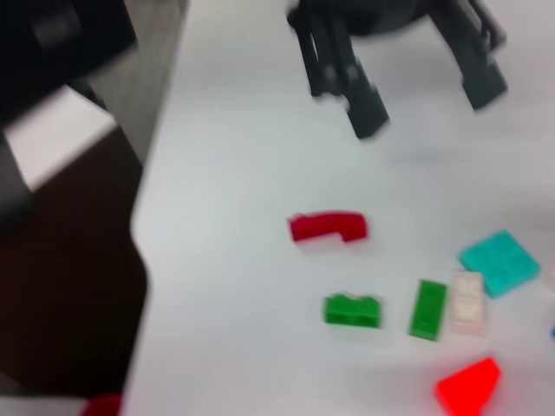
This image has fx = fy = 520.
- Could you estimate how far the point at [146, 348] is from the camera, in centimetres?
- approx. 30.3 centimetres
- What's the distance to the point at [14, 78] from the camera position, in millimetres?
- approx. 607 millimetres
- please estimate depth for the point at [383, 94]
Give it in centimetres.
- approx. 39.7 centimetres
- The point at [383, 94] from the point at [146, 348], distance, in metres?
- approx. 0.245 metres
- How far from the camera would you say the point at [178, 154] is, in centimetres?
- approx. 39.1 centimetres
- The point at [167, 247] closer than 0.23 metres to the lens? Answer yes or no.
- no
